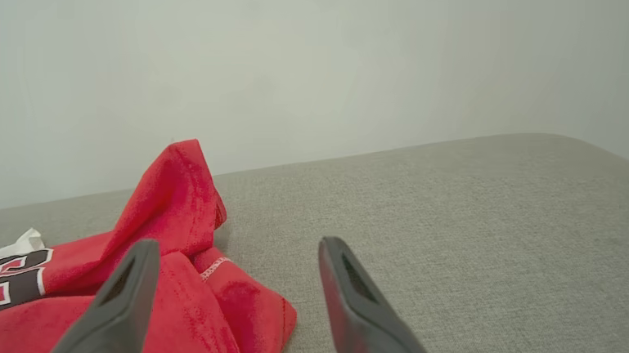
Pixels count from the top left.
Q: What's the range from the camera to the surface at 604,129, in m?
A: It's about 0.701 m away.
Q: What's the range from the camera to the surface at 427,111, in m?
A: It's about 0.661 m away.
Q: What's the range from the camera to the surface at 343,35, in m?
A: It's about 0.611 m away.
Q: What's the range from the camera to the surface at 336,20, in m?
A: It's about 0.604 m away.
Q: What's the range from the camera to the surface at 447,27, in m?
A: It's about 0.624 m away.
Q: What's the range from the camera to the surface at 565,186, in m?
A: It's about 0.368 m away.
